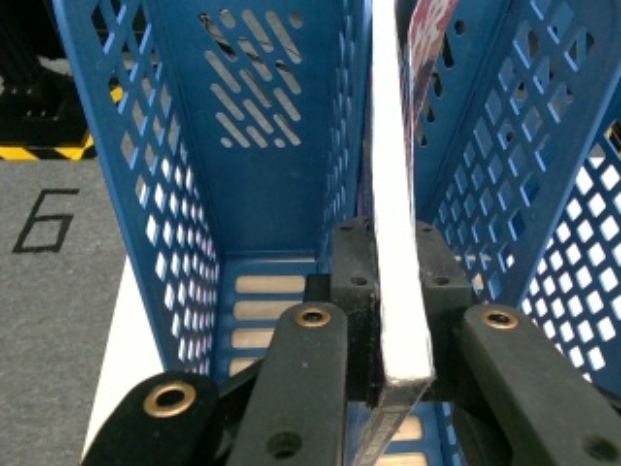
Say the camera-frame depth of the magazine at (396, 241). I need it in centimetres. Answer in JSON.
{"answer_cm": 8.3}
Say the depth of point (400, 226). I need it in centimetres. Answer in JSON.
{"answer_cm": 8.4}
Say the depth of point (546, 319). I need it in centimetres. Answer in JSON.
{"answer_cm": 29.9}
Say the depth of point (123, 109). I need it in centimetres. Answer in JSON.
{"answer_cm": 15.6}
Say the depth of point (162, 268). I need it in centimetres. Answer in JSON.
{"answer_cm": 20.2}
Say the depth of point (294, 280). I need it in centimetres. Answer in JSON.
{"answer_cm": 36.6}
